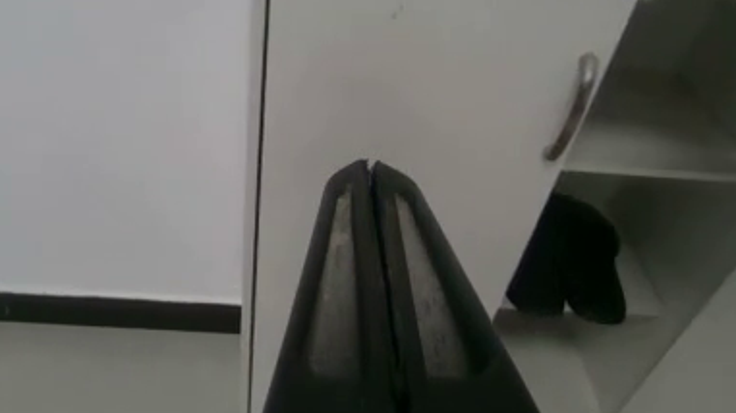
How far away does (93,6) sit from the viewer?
65.0 centimetres

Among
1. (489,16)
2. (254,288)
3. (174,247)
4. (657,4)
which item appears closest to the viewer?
(489,16)

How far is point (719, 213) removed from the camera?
0.685 m

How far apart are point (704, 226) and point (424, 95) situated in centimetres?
43.2

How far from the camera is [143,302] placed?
0.943 metres

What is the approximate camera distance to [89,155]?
77.1 cm

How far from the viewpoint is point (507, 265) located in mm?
569

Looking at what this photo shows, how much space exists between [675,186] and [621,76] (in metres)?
0.143

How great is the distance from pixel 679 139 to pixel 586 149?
4.87 inches

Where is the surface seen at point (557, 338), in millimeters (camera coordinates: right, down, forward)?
(278, 196, 958)

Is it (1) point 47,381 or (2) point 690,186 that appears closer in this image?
(2) point 690,186

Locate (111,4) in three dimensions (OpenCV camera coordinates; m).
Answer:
(-0.273, -0.214, 0.650)

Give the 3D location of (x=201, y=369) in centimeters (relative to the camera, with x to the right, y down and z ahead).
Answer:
(-25.5, 24.8, 94.5)

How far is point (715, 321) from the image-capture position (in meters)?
0.664

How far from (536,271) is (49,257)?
2.190 feet

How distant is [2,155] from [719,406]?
0.872 m

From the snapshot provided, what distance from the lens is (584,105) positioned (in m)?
0.448

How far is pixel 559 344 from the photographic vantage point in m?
0.951

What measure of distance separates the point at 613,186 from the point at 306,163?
1.819ft

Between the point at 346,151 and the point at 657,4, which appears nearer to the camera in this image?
the point at 346,151

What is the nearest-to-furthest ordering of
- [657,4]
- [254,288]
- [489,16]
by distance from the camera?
1. [489,16]
2. [254,288]
3. [657,4]

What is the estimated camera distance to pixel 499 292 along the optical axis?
592 mm
